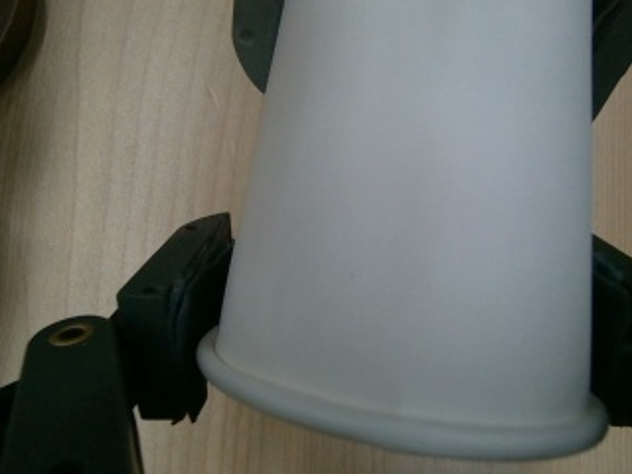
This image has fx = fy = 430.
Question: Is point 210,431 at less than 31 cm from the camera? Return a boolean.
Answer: True

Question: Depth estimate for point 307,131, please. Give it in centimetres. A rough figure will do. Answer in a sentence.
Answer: Point 307,131 has a depth from the camera of 6 cm.

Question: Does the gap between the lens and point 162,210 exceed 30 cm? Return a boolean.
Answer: False

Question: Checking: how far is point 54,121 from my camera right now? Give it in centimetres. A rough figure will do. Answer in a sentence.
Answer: Along the camera's viewing axis, point 54,121 is 14 cm out.

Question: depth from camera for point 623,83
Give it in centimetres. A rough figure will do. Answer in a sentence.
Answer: In this image, the depth of point 623,83 is roughly 18 cm.

